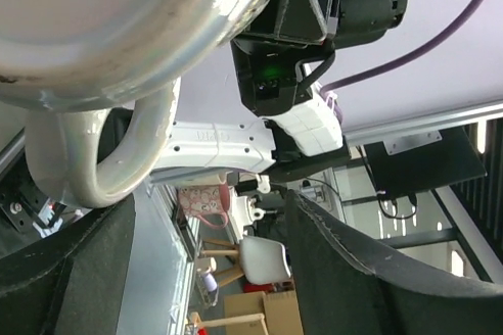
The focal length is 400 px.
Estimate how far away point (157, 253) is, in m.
0.852
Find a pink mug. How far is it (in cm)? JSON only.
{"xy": [198, 200], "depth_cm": 103.8}
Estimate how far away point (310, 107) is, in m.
0.421
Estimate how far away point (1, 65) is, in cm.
6.7
